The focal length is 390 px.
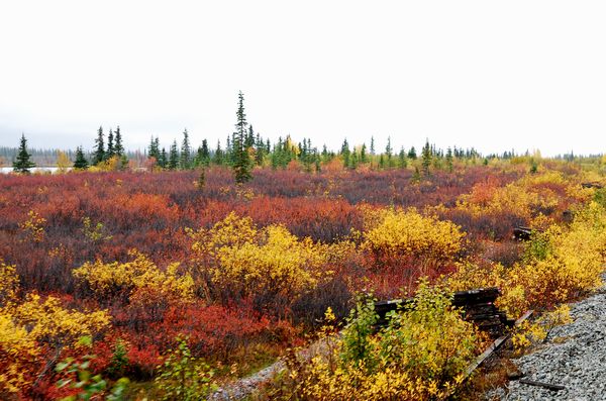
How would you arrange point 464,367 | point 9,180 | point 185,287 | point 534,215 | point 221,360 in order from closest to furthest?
point 464,367 < point 221,360 < point 185,287 < point 534,215 < point 9,180

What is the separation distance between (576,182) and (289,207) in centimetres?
2567

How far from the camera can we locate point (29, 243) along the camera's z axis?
11.5 m

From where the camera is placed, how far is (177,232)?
44.3 feet

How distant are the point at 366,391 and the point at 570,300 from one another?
6204 mm

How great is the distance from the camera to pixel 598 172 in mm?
40969

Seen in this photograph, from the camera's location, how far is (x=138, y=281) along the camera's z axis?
843 centimetres

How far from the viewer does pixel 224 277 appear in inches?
348

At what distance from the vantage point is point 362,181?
32.3 meters

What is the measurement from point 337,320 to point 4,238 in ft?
33.9

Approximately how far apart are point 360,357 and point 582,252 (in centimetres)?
801

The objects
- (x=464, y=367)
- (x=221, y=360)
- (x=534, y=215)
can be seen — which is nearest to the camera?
(x=464, y=367)

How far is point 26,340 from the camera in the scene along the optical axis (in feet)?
18.2

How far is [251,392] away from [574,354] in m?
4.85

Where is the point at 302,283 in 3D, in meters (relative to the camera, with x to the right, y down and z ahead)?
(-0.01, 1.89, 8.85)

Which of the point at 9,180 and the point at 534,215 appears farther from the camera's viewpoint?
the point at 9,180

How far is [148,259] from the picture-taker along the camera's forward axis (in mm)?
10727

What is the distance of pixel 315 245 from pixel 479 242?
6.18 m

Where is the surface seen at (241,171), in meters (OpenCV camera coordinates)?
(-4.63, -2.22, 29.48)

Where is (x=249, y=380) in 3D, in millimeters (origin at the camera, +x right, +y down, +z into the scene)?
(-802, 2718, 5879)

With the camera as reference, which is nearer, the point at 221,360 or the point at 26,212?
the point at 221,360

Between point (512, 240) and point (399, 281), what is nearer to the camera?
point (399, 281)

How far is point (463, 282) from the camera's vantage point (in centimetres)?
850
